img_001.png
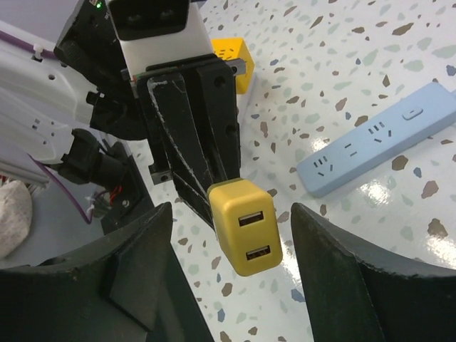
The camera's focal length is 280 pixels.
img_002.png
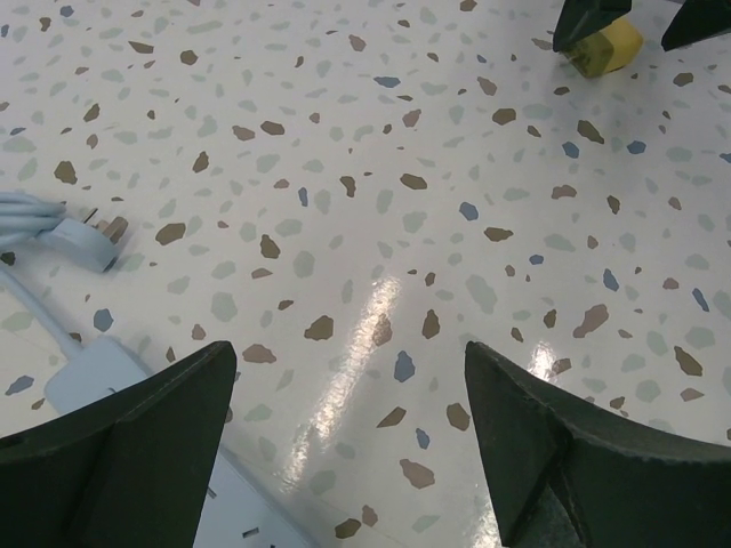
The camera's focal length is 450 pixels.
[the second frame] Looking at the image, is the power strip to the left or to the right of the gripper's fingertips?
left
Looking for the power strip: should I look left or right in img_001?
right
